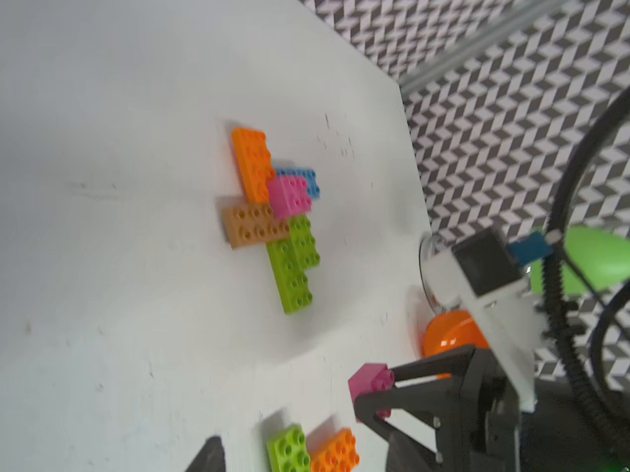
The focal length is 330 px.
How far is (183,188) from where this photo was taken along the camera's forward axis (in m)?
0.254

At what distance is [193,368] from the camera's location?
22.4cm

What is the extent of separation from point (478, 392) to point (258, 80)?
1.090 ft

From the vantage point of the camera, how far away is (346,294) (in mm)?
397

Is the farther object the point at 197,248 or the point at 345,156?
the point at 345,156

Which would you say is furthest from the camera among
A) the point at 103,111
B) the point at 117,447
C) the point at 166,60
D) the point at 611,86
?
the point at 611,86

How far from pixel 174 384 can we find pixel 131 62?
0.729ft

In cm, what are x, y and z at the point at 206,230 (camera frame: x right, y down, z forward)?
(-8.7, -0.3, 26.1)

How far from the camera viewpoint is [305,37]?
46.2 centimetres

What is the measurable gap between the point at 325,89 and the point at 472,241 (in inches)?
13.81

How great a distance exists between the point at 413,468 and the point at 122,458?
0.182 m

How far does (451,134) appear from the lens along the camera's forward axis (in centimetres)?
74.3

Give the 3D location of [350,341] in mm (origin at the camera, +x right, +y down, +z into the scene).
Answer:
(40, 115, 381)

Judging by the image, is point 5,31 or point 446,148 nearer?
point 5,31

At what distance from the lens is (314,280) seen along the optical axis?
0.357m

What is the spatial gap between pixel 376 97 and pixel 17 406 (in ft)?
2.022

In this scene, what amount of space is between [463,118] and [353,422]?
620 millimetres

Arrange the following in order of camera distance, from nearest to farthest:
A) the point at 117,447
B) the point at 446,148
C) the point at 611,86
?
the point at 117,447
the point at 611,86
the point at 446,148

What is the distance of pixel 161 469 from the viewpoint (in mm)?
192

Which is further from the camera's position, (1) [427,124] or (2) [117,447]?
(1) [427,124]

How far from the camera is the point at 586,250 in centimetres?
41.1

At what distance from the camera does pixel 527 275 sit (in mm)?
185

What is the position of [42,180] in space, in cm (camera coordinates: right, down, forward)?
(-15.6, -2.9, 18.0)
